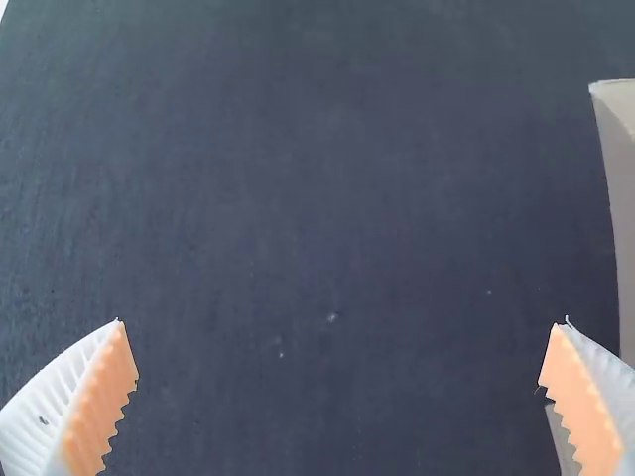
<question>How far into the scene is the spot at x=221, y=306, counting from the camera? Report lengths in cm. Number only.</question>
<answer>31.3</answer>
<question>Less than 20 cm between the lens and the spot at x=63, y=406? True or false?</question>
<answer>true</answer>
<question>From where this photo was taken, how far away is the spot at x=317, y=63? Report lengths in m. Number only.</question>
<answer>0.385</answer>
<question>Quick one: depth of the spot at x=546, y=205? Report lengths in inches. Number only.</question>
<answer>13.5</answer>
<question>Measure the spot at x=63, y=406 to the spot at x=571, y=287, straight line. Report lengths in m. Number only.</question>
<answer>0.304</answer>
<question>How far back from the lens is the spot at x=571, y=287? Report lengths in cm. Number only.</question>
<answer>32.0</answer>
